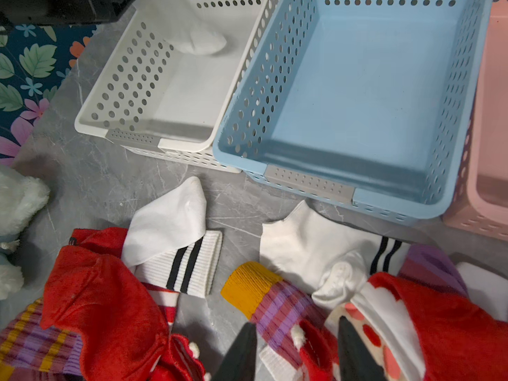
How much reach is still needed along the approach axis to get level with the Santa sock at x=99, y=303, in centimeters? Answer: Around 10.5 centimeters
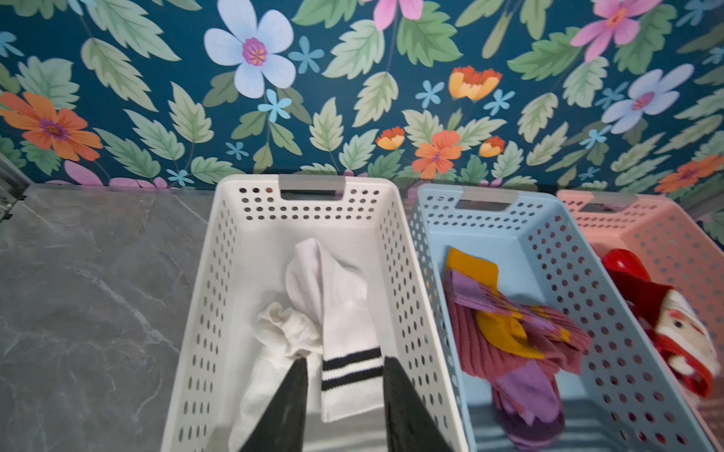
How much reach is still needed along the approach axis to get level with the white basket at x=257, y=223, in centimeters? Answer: Around 24.0 centimeters
